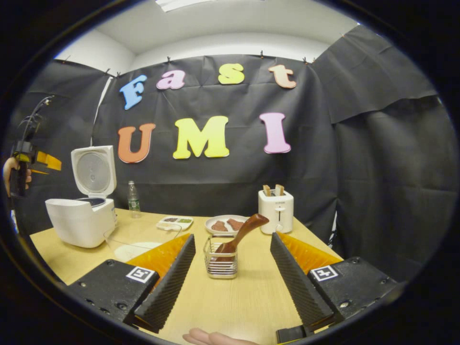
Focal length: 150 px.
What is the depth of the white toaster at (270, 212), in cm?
56.6
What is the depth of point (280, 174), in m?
0.91
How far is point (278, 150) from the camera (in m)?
0.88
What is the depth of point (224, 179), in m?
0.92
